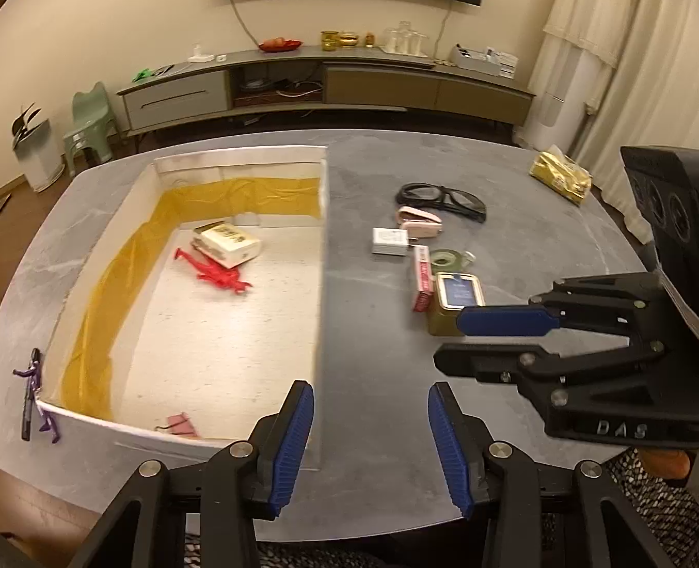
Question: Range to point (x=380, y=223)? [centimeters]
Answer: About 43.9 centimeters from the camera.

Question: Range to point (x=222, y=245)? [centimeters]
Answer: About 34.2 centimeters from the camera.

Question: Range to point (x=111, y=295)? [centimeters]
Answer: About 25.6 centimeters from the camera.

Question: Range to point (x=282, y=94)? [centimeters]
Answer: About 139.7 centimeters from the camera.

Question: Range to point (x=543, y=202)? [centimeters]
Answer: About 52.2 centimeters from the camera.

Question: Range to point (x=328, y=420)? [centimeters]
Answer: About 27.0 centimeters from the camera.

